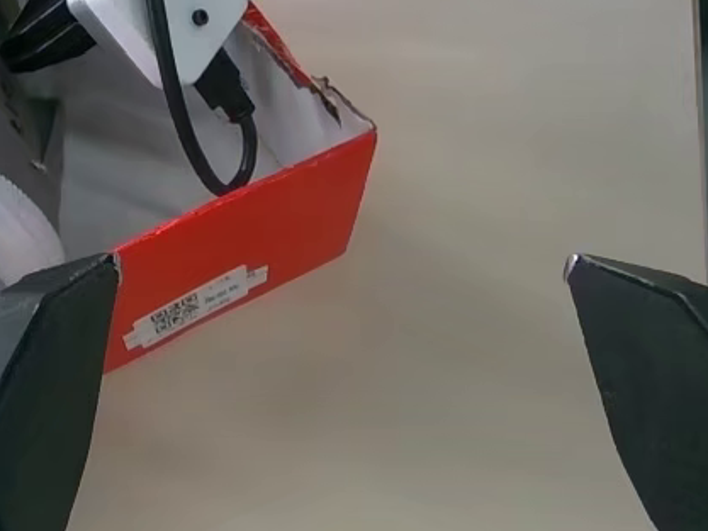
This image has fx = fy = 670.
The surface at <316, 109> is how far from the surface at <145, 187>, in cm? Tell me briefly. -> Somewhere around 9.9 cm.
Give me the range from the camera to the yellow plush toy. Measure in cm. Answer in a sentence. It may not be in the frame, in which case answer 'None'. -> None
Say the depth of the small white label. Measure in cm. Tell me briefly. It may not be in the frame, in which case answer 'None'. -> 25.5 cm.
